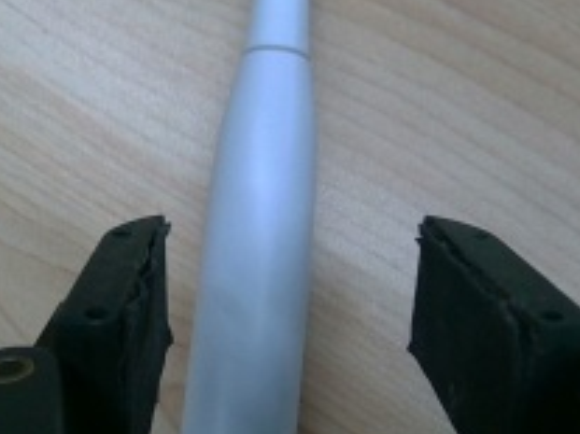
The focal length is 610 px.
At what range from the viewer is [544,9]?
0.521 feet

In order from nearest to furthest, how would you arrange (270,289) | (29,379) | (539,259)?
(29,379), (270,289), (539,259)

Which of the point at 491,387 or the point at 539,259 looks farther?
the point at 539,259

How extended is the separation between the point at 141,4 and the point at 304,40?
0.148 feet

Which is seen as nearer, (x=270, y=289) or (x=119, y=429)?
(x=119, y=429)

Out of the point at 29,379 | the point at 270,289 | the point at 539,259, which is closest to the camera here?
the point at 29,379

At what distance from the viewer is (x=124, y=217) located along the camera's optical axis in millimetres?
147

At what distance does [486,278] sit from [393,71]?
0.085 meters

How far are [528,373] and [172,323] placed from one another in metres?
0.092

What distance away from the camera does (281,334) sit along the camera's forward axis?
0.417ft

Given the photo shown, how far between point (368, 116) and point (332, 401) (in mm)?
70

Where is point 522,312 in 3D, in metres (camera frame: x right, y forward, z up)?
(0.027, 0.075, -0.011)

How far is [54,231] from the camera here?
0.146 metres

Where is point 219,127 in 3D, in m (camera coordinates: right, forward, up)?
(-0.018, 0.151, 0.022)

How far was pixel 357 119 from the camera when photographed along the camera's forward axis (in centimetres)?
15.3

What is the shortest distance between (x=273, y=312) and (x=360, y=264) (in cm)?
3.1

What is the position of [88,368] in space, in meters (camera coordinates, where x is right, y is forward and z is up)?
(-0.024, 0.070, -0.018)

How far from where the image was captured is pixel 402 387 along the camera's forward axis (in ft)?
0.482

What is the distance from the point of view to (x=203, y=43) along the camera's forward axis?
15.3 centimetres

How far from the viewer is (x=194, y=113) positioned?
15.1 cm

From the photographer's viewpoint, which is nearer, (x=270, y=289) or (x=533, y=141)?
(x=270, y=289)

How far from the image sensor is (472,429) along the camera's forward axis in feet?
0.276
